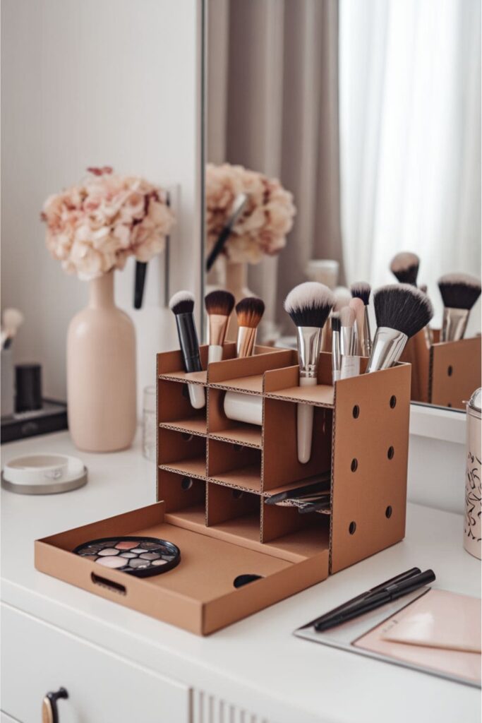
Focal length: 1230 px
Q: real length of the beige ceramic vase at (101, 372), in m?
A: 0.223 meters end to end.
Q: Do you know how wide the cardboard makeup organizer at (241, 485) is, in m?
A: That'd be about 0.263 meters.
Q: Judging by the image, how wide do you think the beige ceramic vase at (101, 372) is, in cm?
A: 8.7 centimeters or so.
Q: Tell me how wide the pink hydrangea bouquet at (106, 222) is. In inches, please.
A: I'd estimate 6.2 inches.
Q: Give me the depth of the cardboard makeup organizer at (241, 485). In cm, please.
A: About 119.4 centimeters from the camera.
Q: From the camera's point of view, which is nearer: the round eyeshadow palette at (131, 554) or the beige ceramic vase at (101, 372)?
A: It's the round eyeshadow palette.
